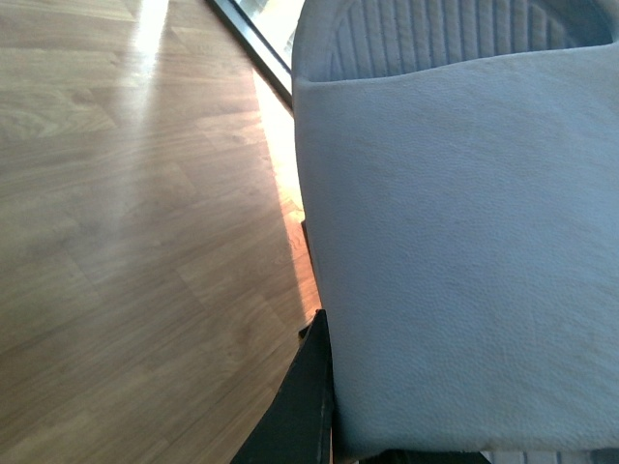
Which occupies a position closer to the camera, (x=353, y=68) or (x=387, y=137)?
(x=387, y=137)

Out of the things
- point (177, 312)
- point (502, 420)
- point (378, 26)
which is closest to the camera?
point (502, 420)

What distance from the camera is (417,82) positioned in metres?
0.098

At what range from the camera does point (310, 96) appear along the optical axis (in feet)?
0.342

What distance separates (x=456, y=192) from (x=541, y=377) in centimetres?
3.7

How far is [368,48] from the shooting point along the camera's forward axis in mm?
115

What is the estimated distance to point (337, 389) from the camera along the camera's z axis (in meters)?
0.070

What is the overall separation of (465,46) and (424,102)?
0.038 meters

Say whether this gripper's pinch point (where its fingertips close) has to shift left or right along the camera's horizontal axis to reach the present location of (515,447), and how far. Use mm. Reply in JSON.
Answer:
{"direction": "right", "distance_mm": 25}

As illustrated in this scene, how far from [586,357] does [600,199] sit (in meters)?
0.032

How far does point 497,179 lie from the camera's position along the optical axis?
8.0cm

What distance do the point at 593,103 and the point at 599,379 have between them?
0.209 ft

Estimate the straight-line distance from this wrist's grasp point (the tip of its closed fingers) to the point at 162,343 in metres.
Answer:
0.525

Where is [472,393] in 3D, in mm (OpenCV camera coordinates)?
(28, 27, 65)

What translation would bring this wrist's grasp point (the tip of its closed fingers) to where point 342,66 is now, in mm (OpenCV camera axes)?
(2, -74, 15)

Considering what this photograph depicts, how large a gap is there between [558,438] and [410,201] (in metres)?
0.048

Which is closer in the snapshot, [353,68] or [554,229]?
[554,229]

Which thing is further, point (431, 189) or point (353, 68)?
point (353, 68)

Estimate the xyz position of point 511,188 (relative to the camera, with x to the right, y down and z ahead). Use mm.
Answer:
(41, -10, 78)

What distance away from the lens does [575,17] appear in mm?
114

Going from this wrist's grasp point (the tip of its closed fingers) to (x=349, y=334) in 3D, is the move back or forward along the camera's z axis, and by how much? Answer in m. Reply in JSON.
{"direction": "back", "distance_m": 0.026}

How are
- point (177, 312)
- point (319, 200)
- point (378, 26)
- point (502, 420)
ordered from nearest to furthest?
point (502, 420) → point (319, 200) → point (378, 26) → point (177, 312)

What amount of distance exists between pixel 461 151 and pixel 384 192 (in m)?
0.020

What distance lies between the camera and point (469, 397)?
65mm

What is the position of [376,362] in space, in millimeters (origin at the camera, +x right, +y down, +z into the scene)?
(12, 23, 69)

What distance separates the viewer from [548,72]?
0.316ft

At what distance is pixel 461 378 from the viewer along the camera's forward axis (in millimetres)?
66
